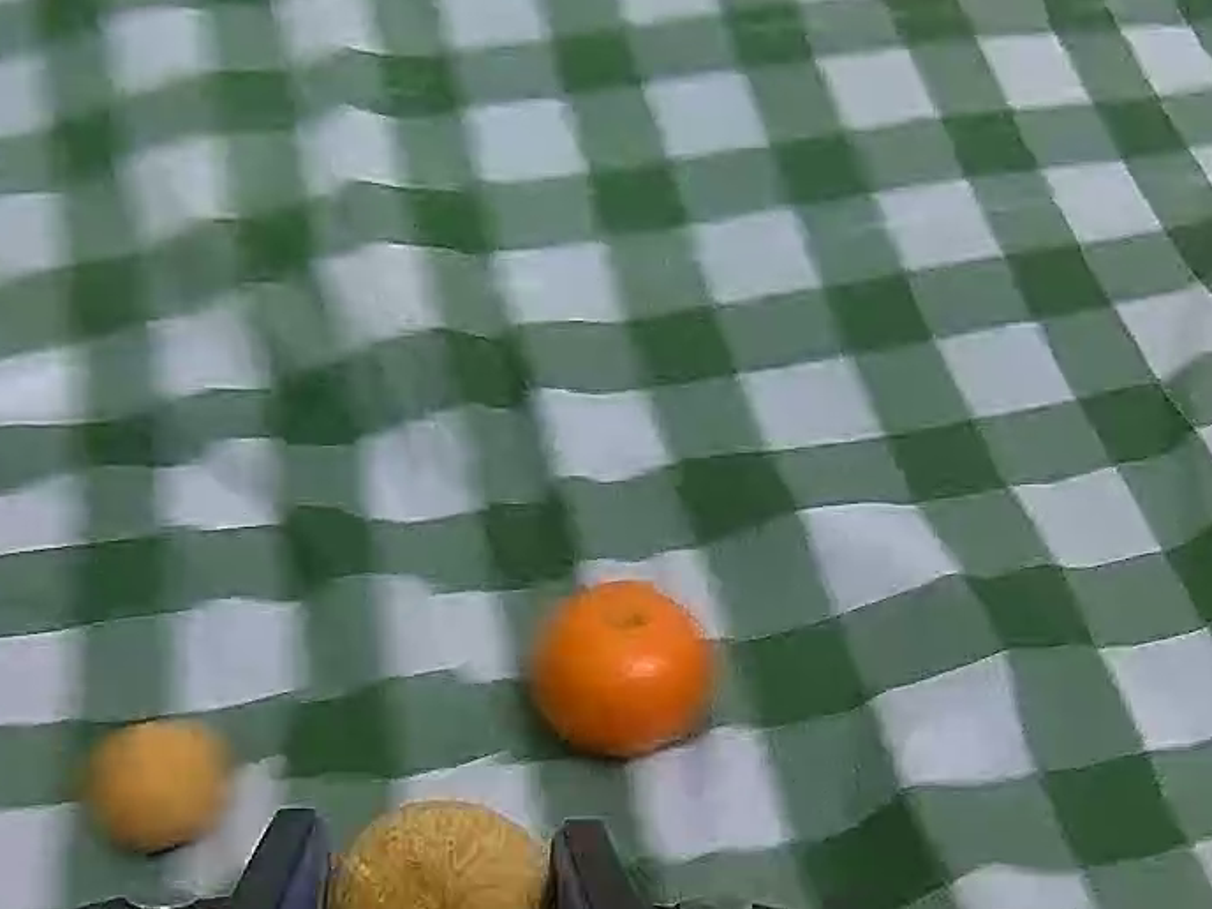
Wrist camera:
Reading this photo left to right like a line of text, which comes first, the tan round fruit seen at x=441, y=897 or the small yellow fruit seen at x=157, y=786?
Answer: the small yellow fruit
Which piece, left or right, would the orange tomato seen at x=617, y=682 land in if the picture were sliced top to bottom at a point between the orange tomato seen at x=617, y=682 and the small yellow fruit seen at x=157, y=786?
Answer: right
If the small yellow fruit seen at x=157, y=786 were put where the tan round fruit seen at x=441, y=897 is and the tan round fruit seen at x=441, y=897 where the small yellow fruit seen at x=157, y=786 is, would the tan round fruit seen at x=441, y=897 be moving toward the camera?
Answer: no
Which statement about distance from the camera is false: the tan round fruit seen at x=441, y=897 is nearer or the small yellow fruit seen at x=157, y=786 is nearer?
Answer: the small yellow fruit is nearer
